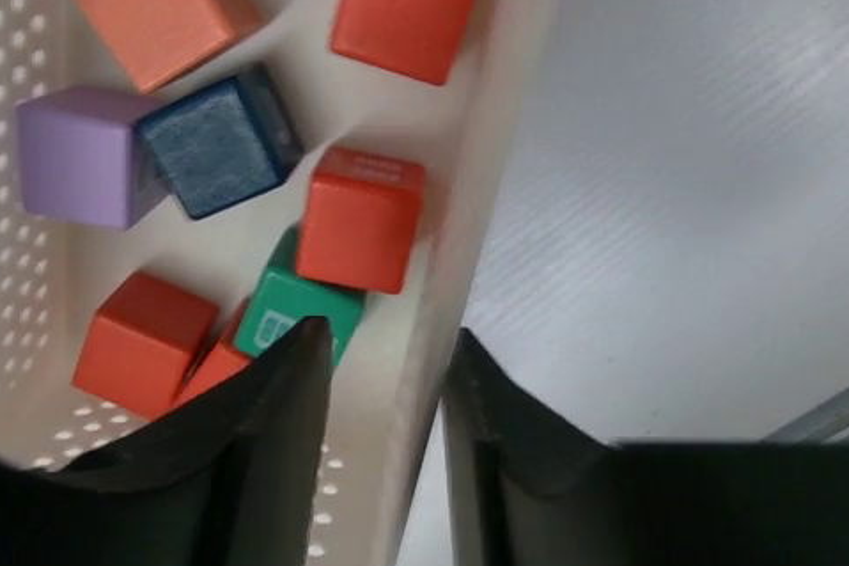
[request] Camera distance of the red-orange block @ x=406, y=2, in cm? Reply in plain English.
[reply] The red-orange block @ x=406, y=2 is at a depth of 15.6 cm.
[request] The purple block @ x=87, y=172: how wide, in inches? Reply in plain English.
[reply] The purple block @ x=87, y=172 has a width of 1.2 in.
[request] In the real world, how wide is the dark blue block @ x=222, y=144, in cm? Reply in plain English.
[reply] The width across the dark blue block @ x=222, y=144 works out to 3.5 cm.
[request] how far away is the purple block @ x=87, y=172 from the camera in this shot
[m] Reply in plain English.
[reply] Along the camera's viewing axis, the purple block @ x=87, y=172 is 0.174 m out.
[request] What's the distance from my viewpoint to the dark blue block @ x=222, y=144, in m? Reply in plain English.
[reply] The z-distance from the camera to the dark blue block @ x=222, y=144 is 0.171 m.
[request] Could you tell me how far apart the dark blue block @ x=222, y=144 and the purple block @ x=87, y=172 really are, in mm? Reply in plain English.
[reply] The segment joining the dark blue block @ x=222, y=144 and the purple block @ x=87, y=172 has a length of 36 mm.
